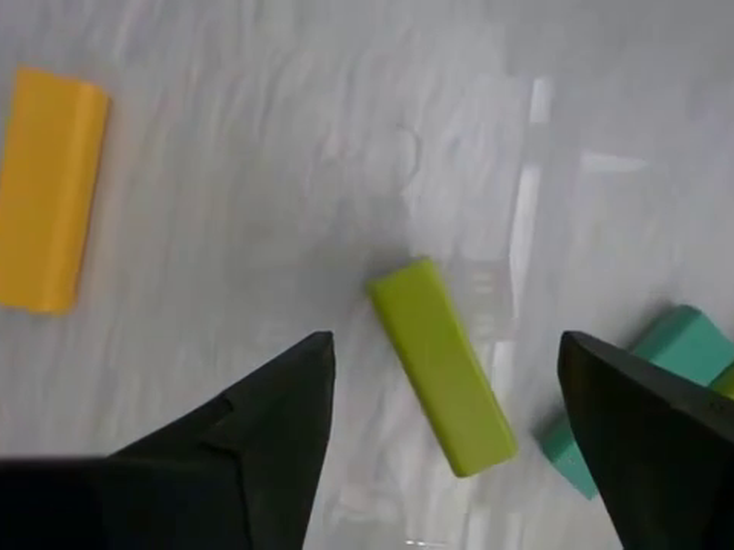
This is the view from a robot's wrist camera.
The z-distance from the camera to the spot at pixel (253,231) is 179 millimeters.
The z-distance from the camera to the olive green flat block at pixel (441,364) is 170 millimeters.
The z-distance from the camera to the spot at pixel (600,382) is 86 millimeters.
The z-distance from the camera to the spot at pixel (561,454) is 173 millimeters.
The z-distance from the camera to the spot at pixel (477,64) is 176 millimeters.
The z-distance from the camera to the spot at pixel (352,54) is 175 millimeters.
